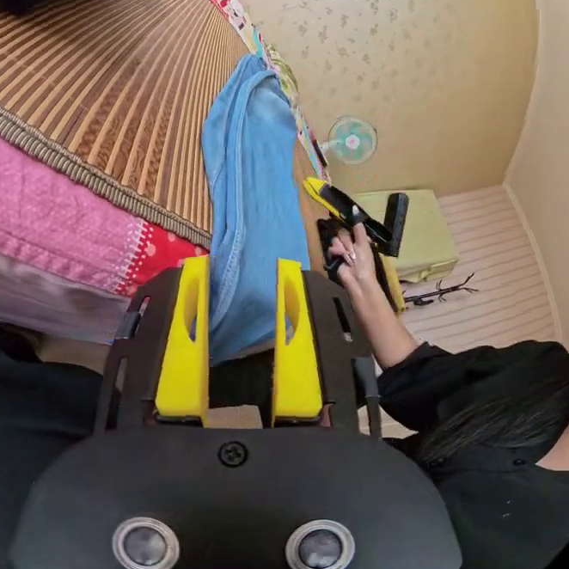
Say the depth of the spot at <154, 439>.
4.6cm.
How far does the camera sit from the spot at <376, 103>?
144.1cm.
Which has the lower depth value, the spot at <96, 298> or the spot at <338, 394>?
The spot at <338, 394>.
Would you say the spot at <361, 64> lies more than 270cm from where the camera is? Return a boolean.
False
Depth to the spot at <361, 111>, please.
150.6cm.
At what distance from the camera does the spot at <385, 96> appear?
138.7cm.
